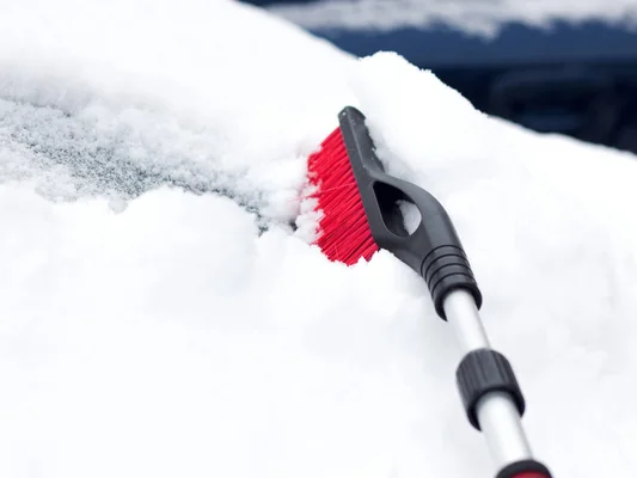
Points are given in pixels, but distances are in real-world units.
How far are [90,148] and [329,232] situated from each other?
12.6 inches

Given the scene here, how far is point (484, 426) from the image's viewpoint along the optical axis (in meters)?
0.62

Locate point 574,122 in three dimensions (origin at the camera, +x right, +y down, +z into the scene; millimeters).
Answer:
(641, -292, 1858)

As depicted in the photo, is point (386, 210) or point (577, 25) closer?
point (386, 210)

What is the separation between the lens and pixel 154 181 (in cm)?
90

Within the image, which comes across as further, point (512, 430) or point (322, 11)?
point (322, 11)

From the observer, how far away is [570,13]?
181cm

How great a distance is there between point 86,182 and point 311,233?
0.27m

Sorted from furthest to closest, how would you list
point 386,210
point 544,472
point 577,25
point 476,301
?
point 577,25, point 386,210, point 476,301, point 544,472

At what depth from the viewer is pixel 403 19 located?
74.3 inches

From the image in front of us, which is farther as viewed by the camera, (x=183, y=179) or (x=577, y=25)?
(x=577, y=25)

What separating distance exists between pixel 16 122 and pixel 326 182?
1.28 ft

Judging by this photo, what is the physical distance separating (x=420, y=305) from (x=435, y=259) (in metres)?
0.05

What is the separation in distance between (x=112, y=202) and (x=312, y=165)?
0.27 m

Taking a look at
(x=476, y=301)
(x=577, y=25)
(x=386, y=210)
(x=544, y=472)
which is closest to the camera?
(x=544, y=472)

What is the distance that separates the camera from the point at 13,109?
3.04 ft

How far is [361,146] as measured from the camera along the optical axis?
3.01 ft

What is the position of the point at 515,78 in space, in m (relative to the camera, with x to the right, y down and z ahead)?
(0.49, -0.40, 1.83)

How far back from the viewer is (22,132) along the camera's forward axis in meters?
0.91

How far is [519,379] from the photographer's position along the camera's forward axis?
2.38ft

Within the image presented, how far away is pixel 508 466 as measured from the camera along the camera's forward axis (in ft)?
1.90

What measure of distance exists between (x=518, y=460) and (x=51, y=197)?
55 cm

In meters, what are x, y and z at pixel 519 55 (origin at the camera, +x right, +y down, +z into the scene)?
(0.50, -0.45, 1.84)
